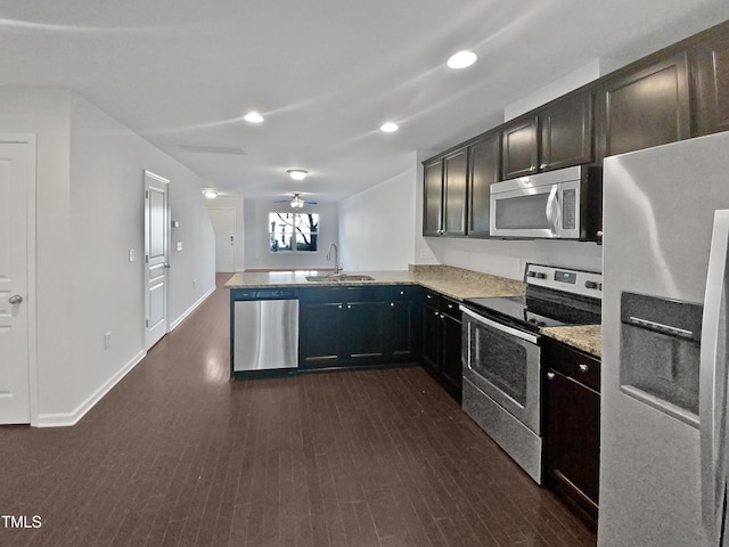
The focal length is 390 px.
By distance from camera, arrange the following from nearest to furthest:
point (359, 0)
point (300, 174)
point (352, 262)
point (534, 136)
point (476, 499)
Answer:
point (359, 0), point (476, 499), point (534, 136), point (300, 174), point (352, 262)

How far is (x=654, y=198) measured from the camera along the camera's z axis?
1303 millimetres

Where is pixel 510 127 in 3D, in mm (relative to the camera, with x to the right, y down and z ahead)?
(1112, -1112, 2965)

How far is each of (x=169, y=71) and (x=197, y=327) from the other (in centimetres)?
403

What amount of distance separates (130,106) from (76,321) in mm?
1744

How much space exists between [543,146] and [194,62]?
229 centimetres

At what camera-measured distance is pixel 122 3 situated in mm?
1757

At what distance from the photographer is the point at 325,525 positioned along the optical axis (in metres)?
1.87

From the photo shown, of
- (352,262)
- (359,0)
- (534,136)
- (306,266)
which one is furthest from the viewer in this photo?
(306,266)

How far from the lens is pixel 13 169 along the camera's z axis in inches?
106

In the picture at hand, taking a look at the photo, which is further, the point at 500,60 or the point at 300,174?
the point at 300,174

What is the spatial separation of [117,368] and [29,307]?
1100mm

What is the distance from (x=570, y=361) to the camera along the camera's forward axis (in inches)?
75.4

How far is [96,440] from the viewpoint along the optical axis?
261 centimetres

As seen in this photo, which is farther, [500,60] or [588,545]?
[500,60]

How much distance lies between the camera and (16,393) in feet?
9.22

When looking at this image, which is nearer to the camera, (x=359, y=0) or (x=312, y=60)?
(x=359, y=0)

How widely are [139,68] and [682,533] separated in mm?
3425

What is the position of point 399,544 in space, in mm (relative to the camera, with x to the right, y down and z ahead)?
(156, 1216, 1755)

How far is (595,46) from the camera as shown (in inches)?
85.0

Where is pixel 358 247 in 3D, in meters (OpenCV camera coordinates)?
(-0.15, -0.63, 9.58)

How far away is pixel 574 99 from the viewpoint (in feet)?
7.75

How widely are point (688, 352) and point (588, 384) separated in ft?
2.04
